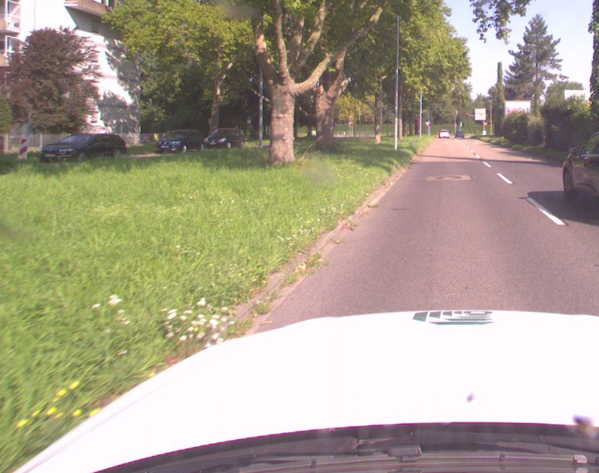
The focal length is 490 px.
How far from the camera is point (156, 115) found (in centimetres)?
7234

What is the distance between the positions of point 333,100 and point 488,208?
46.9 ft

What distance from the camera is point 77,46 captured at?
39294mm

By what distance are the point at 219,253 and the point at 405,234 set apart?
3.03m

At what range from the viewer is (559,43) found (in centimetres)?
6079

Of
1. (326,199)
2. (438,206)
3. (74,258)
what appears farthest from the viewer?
(438,206)

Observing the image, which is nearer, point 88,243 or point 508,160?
point 88,243

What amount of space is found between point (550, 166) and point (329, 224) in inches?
563

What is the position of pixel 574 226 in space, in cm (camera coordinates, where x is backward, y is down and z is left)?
(-672, -2, -410)

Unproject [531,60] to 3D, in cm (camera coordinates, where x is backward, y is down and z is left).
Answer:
(-6157, -2411, -3266)

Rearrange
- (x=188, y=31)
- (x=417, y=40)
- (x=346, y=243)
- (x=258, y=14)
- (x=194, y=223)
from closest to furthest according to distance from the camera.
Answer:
(x=194, y=223) → (x=346, y=243) → (x=258, y=14) → (x=417, y=40) → (x=188, y=31)

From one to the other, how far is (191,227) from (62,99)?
37.8 metres

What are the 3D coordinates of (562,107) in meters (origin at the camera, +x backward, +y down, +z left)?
(-22.14, -6.17, -13.41)

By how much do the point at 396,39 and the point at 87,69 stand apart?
83.3 ft

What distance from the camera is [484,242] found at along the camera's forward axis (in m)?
6.34

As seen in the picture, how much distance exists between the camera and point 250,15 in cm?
1352

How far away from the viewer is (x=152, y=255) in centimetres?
525

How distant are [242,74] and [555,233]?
58.3 metres

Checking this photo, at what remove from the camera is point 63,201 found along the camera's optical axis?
27.8ft

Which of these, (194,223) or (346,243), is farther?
(346,243)

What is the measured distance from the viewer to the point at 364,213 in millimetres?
8995

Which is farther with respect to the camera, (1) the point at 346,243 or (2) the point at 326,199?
(2) the point at 326,199

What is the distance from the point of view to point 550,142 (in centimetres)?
2525
